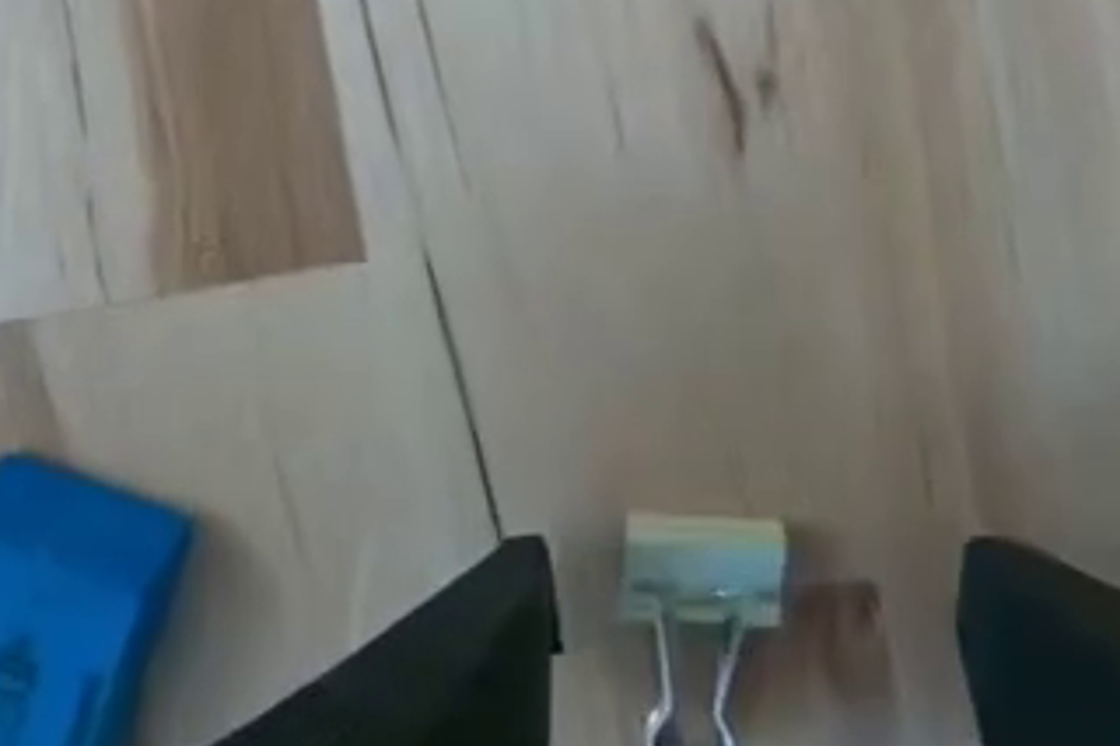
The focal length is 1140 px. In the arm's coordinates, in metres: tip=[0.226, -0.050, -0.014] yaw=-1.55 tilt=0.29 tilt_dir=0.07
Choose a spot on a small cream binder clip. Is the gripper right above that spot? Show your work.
Small cream binder clip: at (698, 590)
Spot straight below the gripper: (779, 593)
Error right in the picture ≈ -0.008 m
Error up in the picture ≈ 0.001 m
Picture right, in the arm's axes = (cos(yaw), sin(yaw)) = (cos(-1.55), sin(-1.55)) = (0.021, -1.000)
Picture up, in the arm's axes = (-sin(yaw), cos(yaw)) = (1.000, 0.021)
Move = error right * picture right + error up * picture up = -0.008 * (0.021, -1.000) + 0.001 * (1.000, 0.021) = (0.001, 0.008) m
Target = tip + move = (0.226, -0.050) + (0.001, 0.008) = (0.227, -0.042) m
Length of the move = sqrt(0.001^2 + 0.008^2) = 0.008 m
Lined up (within 0.02 m)? 0.008 < 0.02, so yes
